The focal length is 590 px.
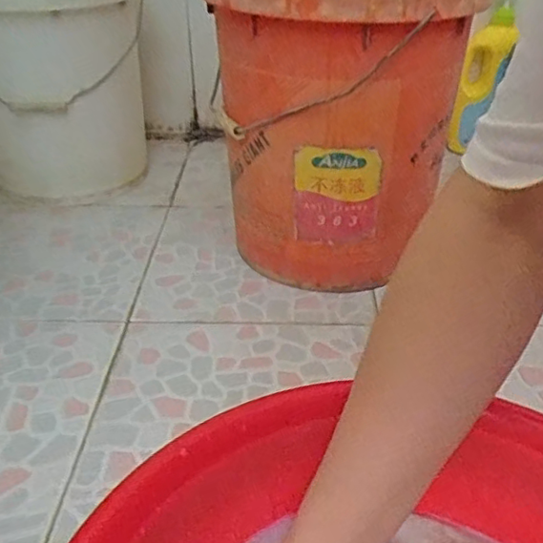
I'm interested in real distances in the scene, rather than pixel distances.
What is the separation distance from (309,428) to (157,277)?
16.61 inches

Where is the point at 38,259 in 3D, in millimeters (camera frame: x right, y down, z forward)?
(-302, -14, 793)

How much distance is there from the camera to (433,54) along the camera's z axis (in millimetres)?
605

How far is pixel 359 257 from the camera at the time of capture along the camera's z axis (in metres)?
0.71

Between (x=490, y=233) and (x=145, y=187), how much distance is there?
29.48 inches

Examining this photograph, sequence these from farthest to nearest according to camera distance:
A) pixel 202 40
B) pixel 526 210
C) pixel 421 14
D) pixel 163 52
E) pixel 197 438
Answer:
pixel 163 52 → pixel 202 40 → pixel 421 14 → pixel 197 438 → pixel 526 210

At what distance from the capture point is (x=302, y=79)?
0.60 m

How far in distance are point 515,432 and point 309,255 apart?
1.234ft

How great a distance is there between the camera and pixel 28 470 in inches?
20.08

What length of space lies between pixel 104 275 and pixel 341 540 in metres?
0.55

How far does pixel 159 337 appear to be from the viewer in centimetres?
66.5

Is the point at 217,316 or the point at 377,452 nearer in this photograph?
the point at 377,452

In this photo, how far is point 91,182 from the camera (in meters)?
0.94

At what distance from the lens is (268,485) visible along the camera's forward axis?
15.49 inches

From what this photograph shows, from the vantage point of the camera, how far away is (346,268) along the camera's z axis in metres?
0.72

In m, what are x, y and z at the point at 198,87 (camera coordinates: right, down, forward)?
(-0.128, -0.323, 1.090)

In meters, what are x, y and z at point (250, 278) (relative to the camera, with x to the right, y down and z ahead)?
(-0.026, 0.010, 0.773)

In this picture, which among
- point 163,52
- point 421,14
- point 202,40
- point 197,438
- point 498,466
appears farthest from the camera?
point 163,52

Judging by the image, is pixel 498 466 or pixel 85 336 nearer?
pixel 498 466

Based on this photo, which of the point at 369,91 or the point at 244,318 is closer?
the point at 369,91

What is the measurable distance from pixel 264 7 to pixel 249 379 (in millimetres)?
357

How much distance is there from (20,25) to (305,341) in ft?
1.66

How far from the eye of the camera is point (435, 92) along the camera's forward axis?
633 millimetres
